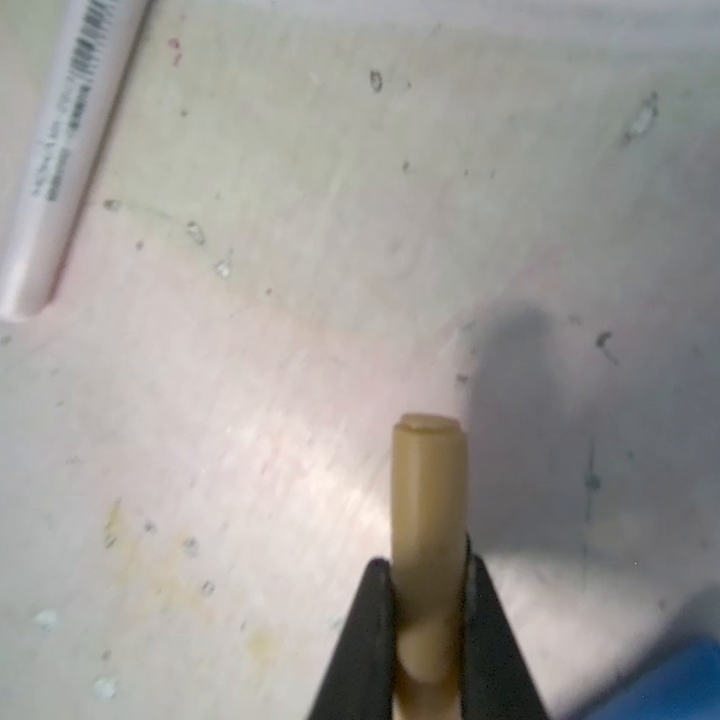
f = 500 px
If this photo were rotated a quarter turn clockwise, would the blue cap seen at (673, 685) end up below or above the tan cap seen at (427, 486)? below
If a visual-servo error is the blue cap seen at (673, 685)'s pixel position minus the tan cap seen at (427, 486)'s, does the x part of that error point left or right? right
A curtain is raised over the photo from its bottom edge. Which of the blue cap seen at (673, 685) or the tan cap seen at (427, 486) gets covered first? the blue cap
